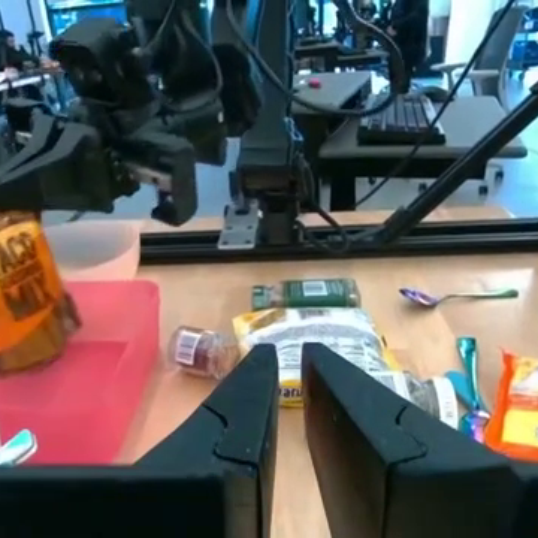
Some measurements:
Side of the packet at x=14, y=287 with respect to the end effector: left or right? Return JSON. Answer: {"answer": "left"}
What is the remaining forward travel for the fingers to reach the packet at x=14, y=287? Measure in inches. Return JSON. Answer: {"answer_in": 7.5}
